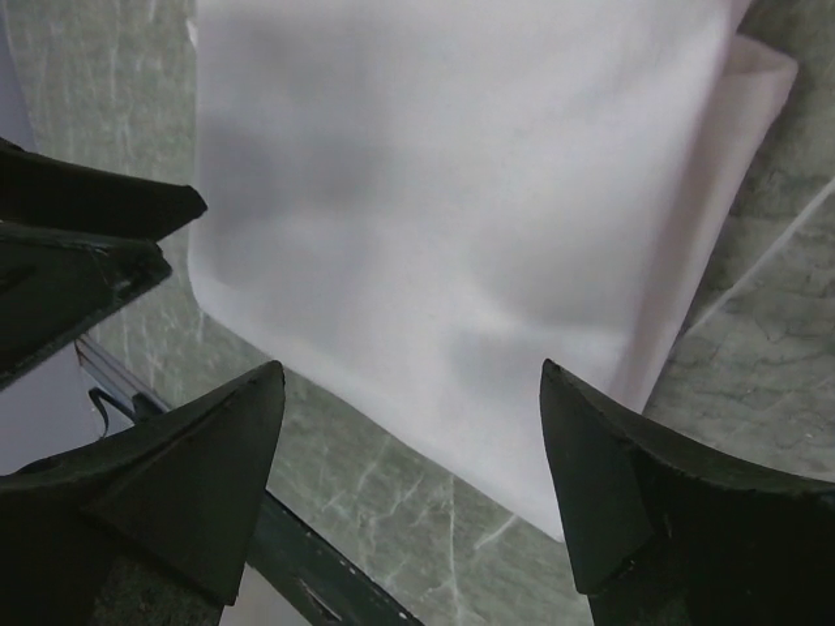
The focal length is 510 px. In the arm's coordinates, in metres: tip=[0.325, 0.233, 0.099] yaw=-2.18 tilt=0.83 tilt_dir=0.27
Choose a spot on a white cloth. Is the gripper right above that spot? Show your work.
White cloth: pixel (462, 192)
Going straight down, the gripper lands at: (503, 322)
Error right in the picture ≈ -0.022 m
Error up in the picture ≈ 0.043 m
Picture right, in the arm's axes = (cos(yaw), sin(yaw)) = (cos(-2.18), sin(-2.18)) = (-0.572, -0.820)
Picture up, in the arm's axes = (-sin(yaw), cos(yaw)) = (0.820, -0.572)
Move = error right × picture right + error up × picture up = -0.022 × (-0.572, -0.820) + 0.043 × (0.820, -0.572) = (0.048, -0.007) m
Goal = tip + move = (0.325, 0.233) + (0.048, -0.007) = (0.373, 0.226) m
Length of the move = √(0.048² + (-0.007)²) = 0.049 m
Lined up (within 0.02 m)? 0.049 ≥ 0.02, so no
